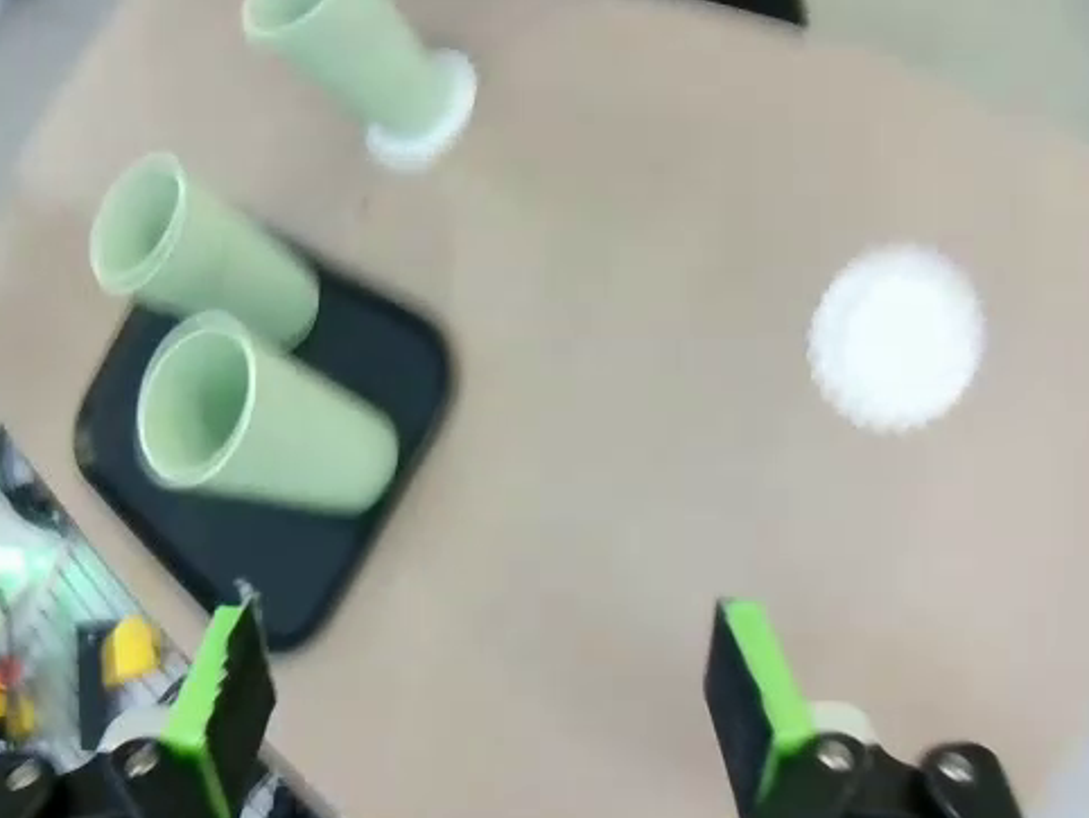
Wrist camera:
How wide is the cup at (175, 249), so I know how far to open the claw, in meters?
around 0.083 meters
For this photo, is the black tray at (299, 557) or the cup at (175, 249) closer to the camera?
the cup
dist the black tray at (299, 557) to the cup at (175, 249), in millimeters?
around 225 millimeters
